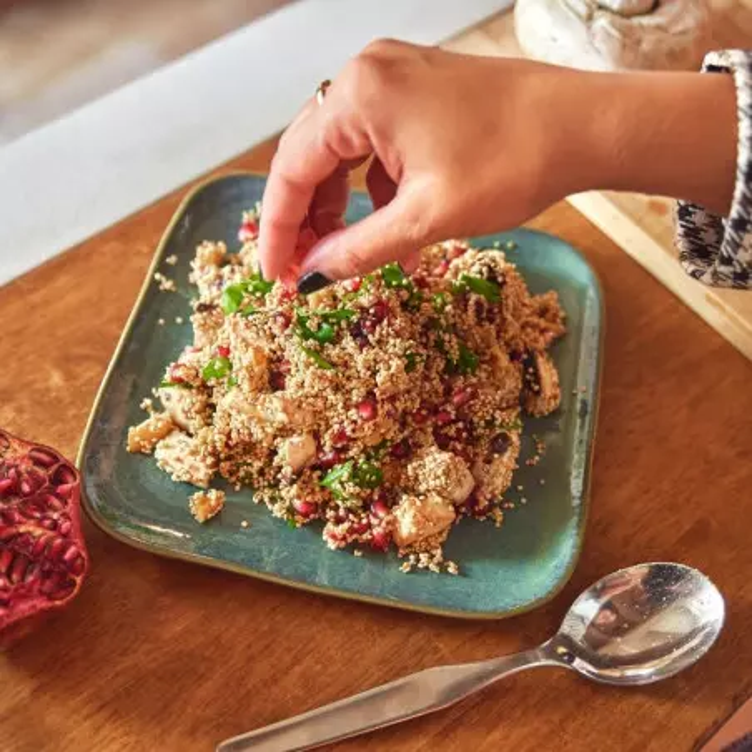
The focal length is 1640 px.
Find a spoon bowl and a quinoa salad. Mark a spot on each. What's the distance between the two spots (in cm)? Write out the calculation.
Spoon bowl: at (641, 624), depth ≈ 61.5 cm
Quinoa salad: at (356, 393), depth ≈ 63.1 cm
Gap in the image plane ≈ 13.7 cm
Depth gap = 63.1 − 61.5 = 1.6 cm
Total distance = √(gap in the image plane² + depth gap²) = √(13.7² + 1.6²) = 13.8 cm
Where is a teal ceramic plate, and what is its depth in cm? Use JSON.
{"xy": [303, 554], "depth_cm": 62.0}
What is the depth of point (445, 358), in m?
0.654
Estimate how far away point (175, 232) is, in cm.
70.3
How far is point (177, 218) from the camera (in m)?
0.706
